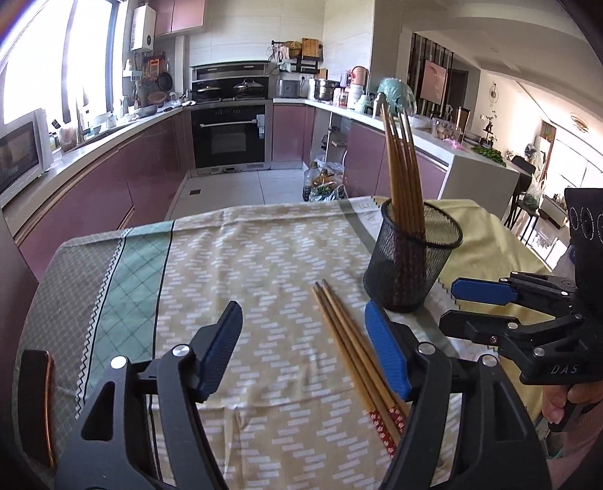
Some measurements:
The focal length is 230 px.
**Question:** How far away does pixel [245, 71] sit from the point where this was shot?
(a) 6.7 feet
(b) 16.8 feet
(c) 10.6 feet
(d) 4.2 feet
**Answer:** a

**Question:** Tell me the distance from the viewpoint to pixel [461, 80].
(a) 3.6 feet
(b) 5.6 feet
(c) 8.7 feet
(d) 2.3 feet
**Answer:** c

**Question:** Camera distance of pixel [122, 185]?
(a) 2.7 feet
(b) 1.3 feet
**Answer:** a

**Question:** I want to know how far pixel [404, 79] is from the camera.
(a) 13.5 feet
(b) 8.3 feet
**Answer:** b

**Question:** Quick one: depth of pixel [293, 161]?
(a) 8.1 feet
(b) 3.9 feet
**Answer:** a

**Question:** What's the camera's distance to pixel [392, 309]?
(a) 0.8 feet
(b) 0.5 feet
(c) 0.3 feet
(d) 0.2 feet
**Answer:** a

